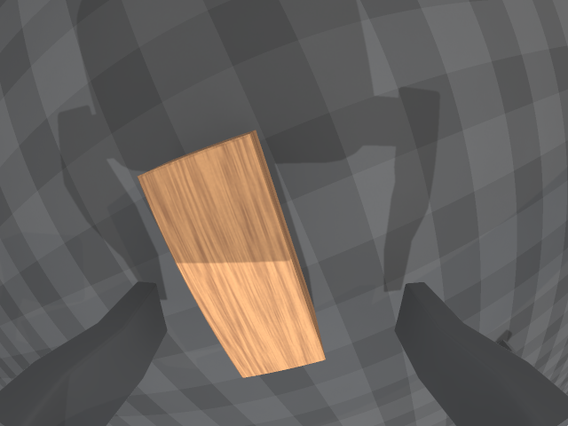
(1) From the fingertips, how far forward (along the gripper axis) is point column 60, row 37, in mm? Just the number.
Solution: 5
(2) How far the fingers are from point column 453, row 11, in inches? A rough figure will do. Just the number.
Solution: 5
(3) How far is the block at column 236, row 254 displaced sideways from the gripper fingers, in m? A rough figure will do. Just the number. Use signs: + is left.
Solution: 0.01
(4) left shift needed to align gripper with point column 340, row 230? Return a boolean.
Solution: false
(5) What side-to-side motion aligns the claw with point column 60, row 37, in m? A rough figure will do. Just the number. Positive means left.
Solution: 0.09
